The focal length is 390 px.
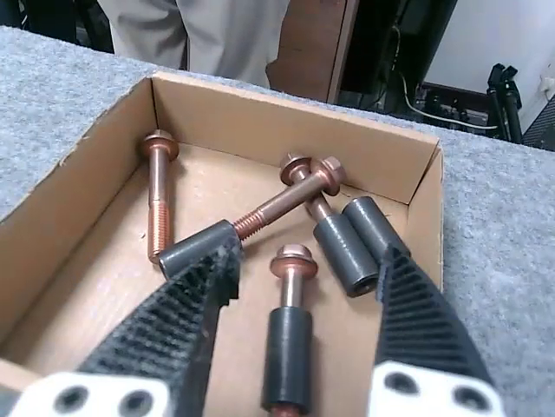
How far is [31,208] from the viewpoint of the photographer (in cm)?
15.4

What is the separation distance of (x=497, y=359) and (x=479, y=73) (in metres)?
1.416

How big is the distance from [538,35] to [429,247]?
142.5cm

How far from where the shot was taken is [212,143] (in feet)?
0.753

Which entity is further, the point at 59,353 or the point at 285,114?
the point at 285,114

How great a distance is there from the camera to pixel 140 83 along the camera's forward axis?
8.08 inches

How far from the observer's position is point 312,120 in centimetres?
20.1

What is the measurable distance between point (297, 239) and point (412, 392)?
11.3cm

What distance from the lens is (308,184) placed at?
19.5 centimetres

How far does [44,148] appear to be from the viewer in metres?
0.229

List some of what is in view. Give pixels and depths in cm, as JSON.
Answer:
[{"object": "black sleeve", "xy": [289, 339], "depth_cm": 14.7}]

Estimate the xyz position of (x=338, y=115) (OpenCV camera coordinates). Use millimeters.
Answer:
(34, -45, 200)

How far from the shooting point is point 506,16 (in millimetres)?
1204

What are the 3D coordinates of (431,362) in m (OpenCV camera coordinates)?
(0.037, 0.037, 0.091)

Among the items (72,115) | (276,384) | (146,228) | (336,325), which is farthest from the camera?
(72,115)

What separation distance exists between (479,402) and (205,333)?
0.063 m

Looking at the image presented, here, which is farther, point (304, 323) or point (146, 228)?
point (146, 228)

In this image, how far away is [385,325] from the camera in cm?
10.4
